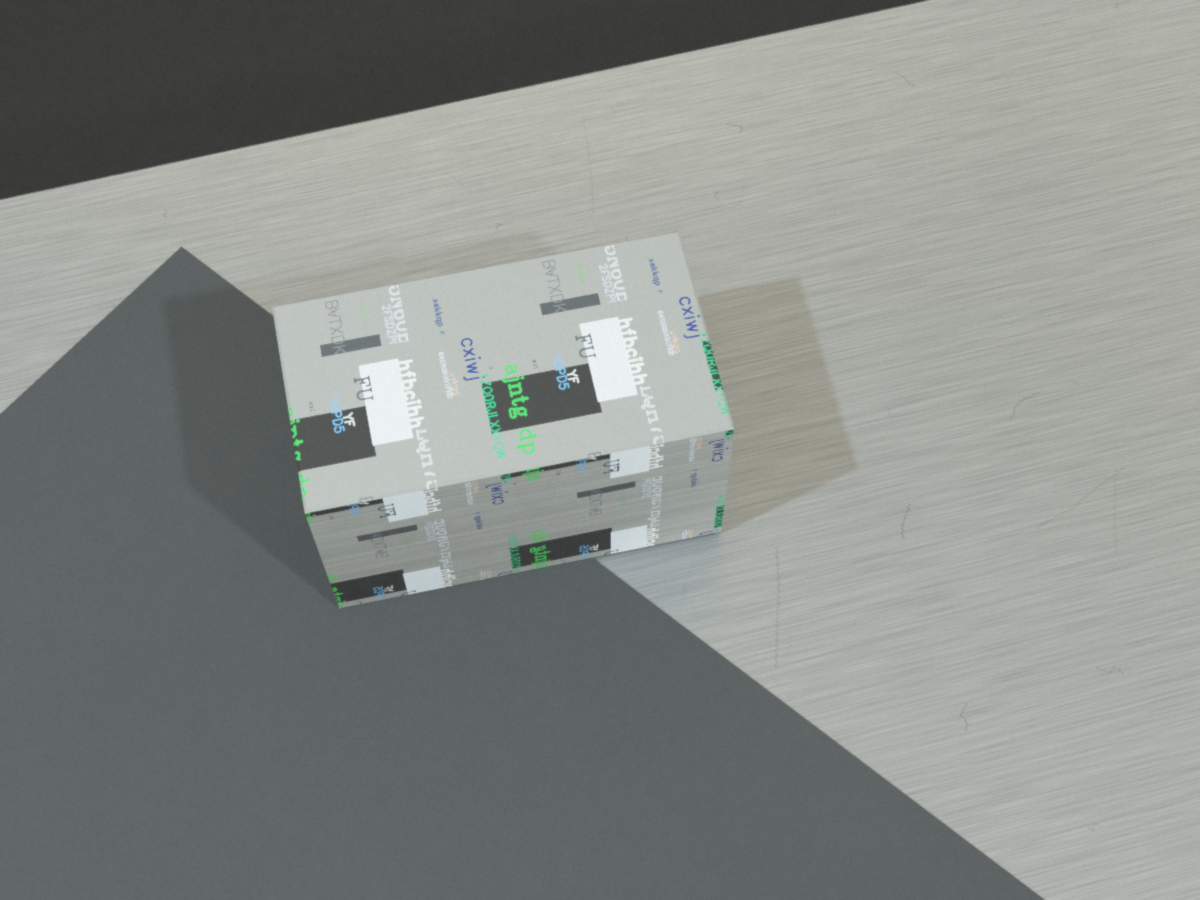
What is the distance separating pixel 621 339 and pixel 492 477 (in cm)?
5.7

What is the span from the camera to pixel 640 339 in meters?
0.537

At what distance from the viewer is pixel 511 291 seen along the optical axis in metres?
0.544

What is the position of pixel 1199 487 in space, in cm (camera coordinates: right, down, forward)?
(19.5, 1.2, 59.7)

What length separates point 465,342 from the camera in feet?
1.760

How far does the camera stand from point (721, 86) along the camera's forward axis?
67.0 centimetres

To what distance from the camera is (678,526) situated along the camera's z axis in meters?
0.578

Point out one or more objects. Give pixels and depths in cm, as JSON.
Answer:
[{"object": "box", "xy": [505, 418], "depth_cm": 52.5}]

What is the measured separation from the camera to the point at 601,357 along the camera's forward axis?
1.752 feet

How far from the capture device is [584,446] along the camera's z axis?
521 millimetres

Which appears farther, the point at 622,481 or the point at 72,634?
the point at 72,634

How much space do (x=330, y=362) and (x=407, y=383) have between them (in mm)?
24

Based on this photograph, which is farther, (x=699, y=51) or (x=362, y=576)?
(x=699, y=51)

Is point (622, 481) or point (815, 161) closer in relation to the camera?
point (622, 481)

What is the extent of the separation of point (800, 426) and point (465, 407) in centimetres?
13.3

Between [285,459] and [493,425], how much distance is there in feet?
0.352

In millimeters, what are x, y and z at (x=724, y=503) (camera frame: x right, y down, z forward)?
(39, 17, 570)

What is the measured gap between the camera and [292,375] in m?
0.532
